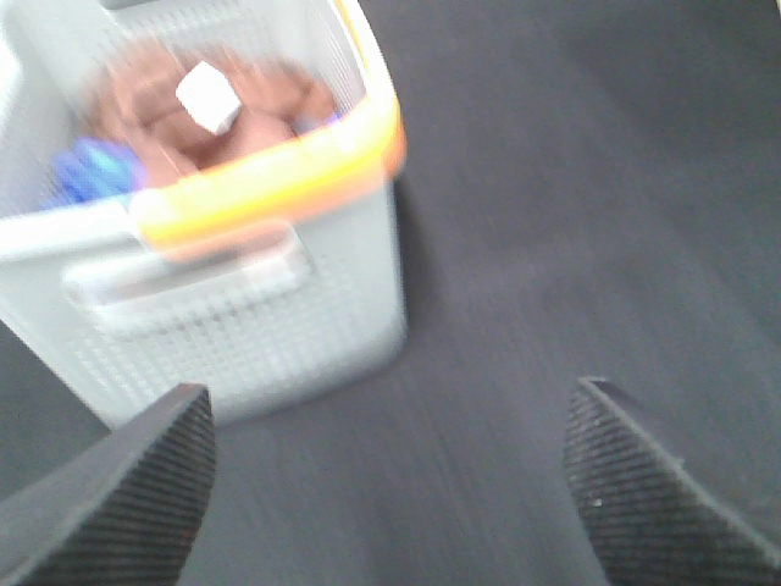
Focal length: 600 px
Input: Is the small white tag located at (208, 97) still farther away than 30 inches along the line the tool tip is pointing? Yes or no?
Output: No.
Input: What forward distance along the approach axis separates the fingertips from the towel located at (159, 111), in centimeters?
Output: 38.5 centimeters.
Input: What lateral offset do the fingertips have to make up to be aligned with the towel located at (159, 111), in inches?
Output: Left 6.8 inches.
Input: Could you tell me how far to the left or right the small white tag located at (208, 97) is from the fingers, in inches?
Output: Left 5.1 inches.
